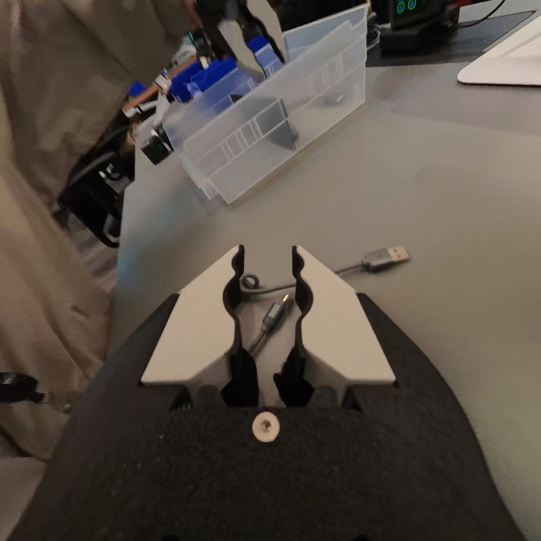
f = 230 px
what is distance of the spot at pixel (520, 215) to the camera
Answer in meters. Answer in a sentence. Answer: The depth of the spot at pixel (520, 215) is 0.159 metres.
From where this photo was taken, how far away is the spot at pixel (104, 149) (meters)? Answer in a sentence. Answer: The spot at pixel (104, 149) is at a depth of 1.349 metres.
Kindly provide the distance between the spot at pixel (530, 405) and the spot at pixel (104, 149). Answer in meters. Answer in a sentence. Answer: The distance of the spot at pixel (530, 405) from the spot at pixel (104, 149) is about 1.839 metres.
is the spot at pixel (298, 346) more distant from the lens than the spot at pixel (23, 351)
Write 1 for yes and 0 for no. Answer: 0
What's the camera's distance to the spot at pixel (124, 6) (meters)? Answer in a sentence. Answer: The camera sees the spot at pixel (124, 6) at a depth of 0.291 metres.
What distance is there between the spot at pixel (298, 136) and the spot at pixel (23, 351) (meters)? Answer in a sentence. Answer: Going straight from the spot at pixel (298, 136) to the spot at pixel (23, 351) covers 0.391 metres.
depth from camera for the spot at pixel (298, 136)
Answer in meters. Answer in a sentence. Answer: By my estimate, the spot at pixel (298, 136) is 0.333 metres from the camera.
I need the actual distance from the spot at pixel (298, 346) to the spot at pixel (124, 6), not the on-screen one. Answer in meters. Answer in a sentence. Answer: The 3D distance between the spot at pixel (298, 346) and the spot at pixel (124, 6) comes to 0.467 metres.
